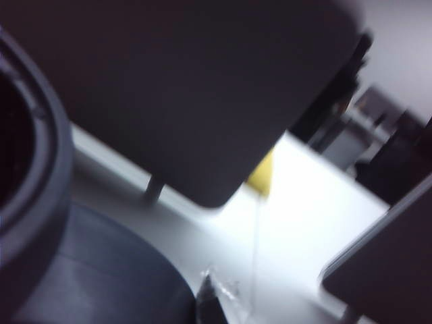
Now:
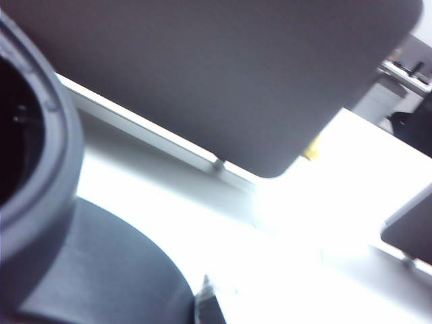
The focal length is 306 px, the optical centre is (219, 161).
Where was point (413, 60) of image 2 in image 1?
[378, 112]
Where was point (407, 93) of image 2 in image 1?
[372, 142]
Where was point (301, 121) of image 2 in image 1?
[240, 150]
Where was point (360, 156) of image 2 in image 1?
[316, 196]
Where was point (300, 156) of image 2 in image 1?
[240, 188]
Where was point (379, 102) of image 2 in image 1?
[345, 148]
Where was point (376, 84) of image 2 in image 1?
[344, 132]
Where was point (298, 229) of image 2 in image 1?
[235, 269]
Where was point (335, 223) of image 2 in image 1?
[280, 265]
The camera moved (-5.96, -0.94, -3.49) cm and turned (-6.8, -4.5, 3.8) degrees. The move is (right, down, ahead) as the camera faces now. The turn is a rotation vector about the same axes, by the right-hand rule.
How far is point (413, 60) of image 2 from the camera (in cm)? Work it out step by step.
Same point in image 1: (378, 112)
Lens distortion: small
Without the rotation = (378, 112) rotated by (6.8, 4.5, -3.8) degrees = (410, 58)
Disparity in x = 410 - 413 = -3 px, too small to triangulate
Depth by eye: about 336.9 cm
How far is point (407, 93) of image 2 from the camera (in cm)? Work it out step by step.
Same point in image 1: (372, 142)
Lens distortion: small
Without the rotation = (372, 142) rotated by (6.8, 4.5, -3.8) degrees = (403, 92)
Disparity in x = 403 - 407 = -4 px, too small to triangulate
Depth by eye: about 340.5 cm
